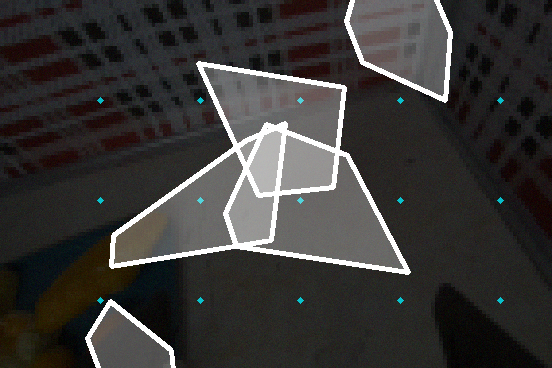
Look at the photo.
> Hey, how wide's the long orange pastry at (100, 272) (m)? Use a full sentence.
A grasp on the long orange pastry at (100, 272) requires a jaw opening of about 0.057 m.
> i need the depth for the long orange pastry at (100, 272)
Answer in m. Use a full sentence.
The long orange pastry at (100, 272) lies at roughly 0.272 m from the camera.
